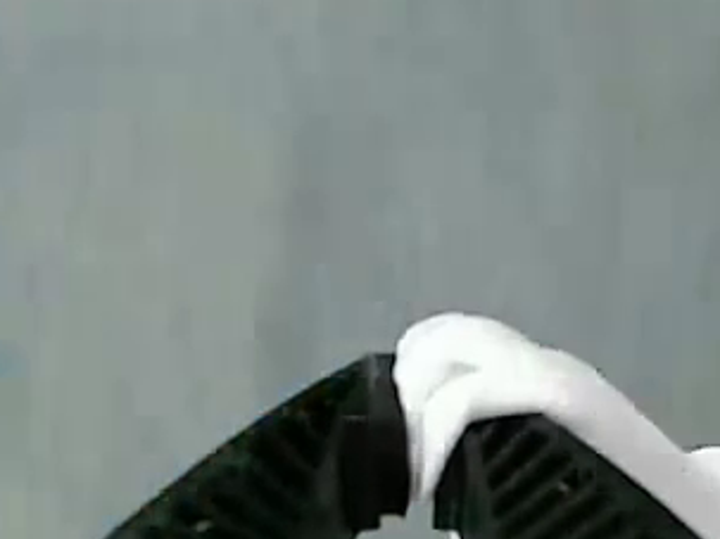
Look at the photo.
What is the depth value of point (595, 521), in cm? Answer in a sentence.
Point (595, 521) sits about 10.2 centimetres away.
What's the camera depth reading for point (566, 283), in cm? Tell me briefly.
Somewhere near 41.6 centimetres.
Let me know the depth of point (81, 271). Give it in cm. Tell me briefly.
Approximately 45.8 centimetres.
Point (526, 117) — depth, in cm? Tell me briefly.
Close to 43.2 centimetres.
How far off is point (566, 283) from point (236, 176), in cm? Tell me briefly.
Just about 14.4 centimetres.
